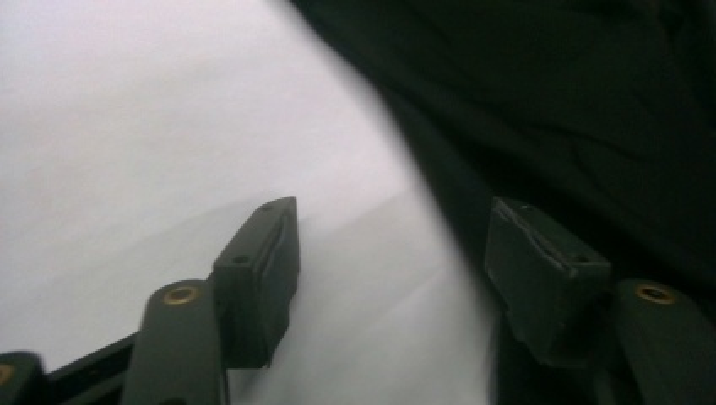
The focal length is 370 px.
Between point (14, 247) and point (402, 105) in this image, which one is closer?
point (14, 247)

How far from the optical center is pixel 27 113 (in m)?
0.105

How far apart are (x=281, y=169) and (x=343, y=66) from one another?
53 mm

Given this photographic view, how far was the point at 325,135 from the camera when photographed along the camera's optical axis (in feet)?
0.431

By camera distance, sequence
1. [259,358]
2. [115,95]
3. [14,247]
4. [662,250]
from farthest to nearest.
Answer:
[662,250]
[115,95]
[14,247]
[259,358]

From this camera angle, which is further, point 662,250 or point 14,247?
point 662,250

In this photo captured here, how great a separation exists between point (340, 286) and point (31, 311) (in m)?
0.077

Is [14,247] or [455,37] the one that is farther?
[455,37]

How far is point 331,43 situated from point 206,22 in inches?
1.87

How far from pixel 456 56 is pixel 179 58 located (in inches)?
4.26

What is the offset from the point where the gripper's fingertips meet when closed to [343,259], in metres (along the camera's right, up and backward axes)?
(-0.014, -0.010, -0.001)

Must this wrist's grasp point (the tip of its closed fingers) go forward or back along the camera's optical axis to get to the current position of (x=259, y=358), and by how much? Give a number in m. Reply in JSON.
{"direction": "back", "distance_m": 0.045}

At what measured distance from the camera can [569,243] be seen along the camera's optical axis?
0.072 m

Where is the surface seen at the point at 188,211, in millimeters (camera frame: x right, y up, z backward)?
(-50, -3, -107)

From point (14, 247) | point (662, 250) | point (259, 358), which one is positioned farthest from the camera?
point (662, 250)

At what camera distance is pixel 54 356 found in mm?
85

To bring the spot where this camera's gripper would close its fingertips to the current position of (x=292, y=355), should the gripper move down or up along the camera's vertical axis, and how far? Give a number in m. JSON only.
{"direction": "down", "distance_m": 0.034}

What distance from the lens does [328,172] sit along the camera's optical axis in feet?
0.411

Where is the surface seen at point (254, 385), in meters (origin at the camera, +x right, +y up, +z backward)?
(-0.026, -0.047, -0.093)

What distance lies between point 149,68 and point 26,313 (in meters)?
0.080

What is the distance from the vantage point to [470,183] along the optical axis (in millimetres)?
119

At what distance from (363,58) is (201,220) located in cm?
8.0

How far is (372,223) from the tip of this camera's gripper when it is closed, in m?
0.010

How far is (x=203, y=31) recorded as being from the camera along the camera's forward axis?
135mm

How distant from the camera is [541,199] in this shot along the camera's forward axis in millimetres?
134

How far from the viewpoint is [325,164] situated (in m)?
0.126

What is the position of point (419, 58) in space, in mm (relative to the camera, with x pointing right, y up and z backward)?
(24, 57, -143)
